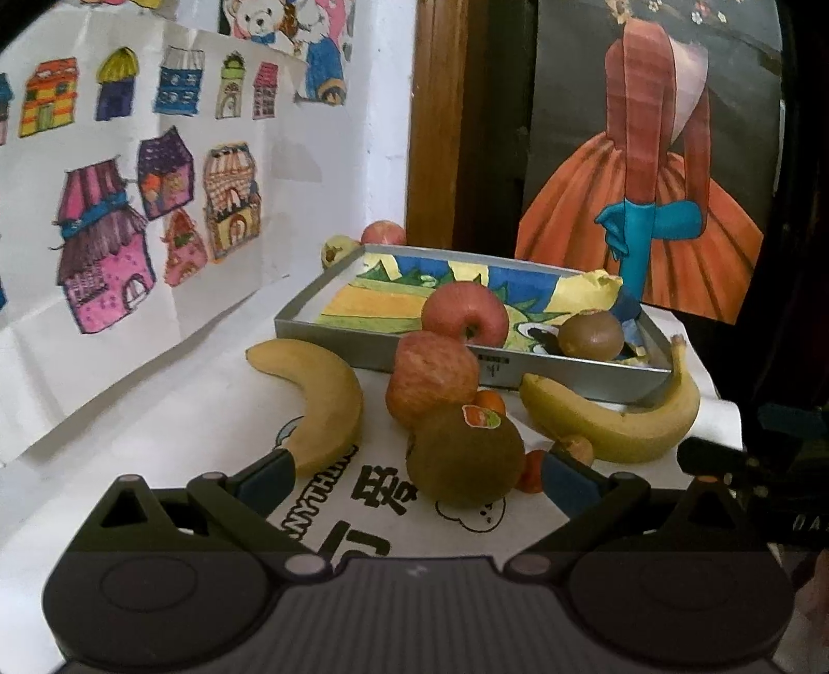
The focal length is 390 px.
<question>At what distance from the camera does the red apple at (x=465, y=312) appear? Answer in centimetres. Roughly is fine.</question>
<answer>29cm</answer>
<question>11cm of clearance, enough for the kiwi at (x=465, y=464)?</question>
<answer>Yes</answer>
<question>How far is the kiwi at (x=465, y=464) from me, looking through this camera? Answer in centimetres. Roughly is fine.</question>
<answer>19cm</answer>
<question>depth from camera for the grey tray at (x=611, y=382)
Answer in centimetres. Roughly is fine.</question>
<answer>27cm</answer>
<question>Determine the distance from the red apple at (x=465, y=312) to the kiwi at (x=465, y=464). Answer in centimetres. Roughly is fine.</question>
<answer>13cm</answer>
